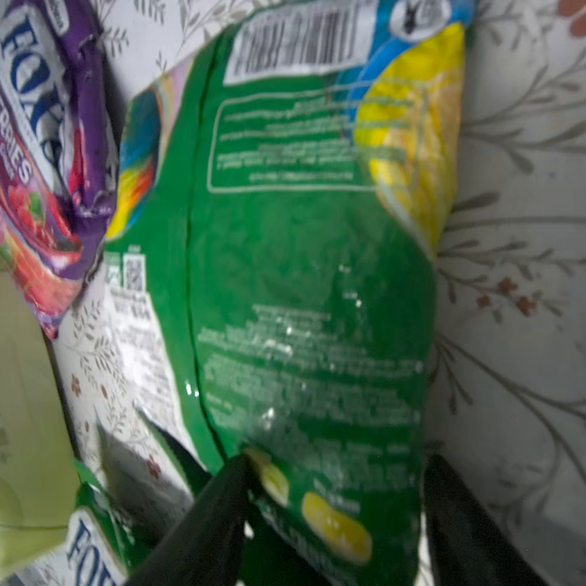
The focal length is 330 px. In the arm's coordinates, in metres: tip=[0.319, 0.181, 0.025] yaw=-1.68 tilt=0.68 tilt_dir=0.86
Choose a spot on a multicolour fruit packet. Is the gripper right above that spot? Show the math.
Multicolour fruit packet: at (291, 143)
Where the gripper would land: (333, 472)
Gap right in the picture ≈ 0.001 m
Gap up in the picture ≈ 0.081 m
Picture right, in the arm's axes = (cos(yaw), sin(yaw)) = (cos(-1.68), sin(-1.68)) = (-0.109, -0.994)
Picture up, in the arm's axes = (-sin(yaw), cos(yaw)) = (0.994, -0.109)
Move = gap right × picture right + gap up × picture up = 0.001 × (-0.109, -0.994) + 0.081 × (0.994, -0.109) = (0.080, -0.010) m
Target = tip + move = (0.319, 0.181) + (0.080, -0.010) = (0.399, 0.171) m
Distance to move = √(0.080² + (-0.010)²) = 0.081 m
Lined up (within 0.02 m)? 0.081 ≥ 0.02, so no
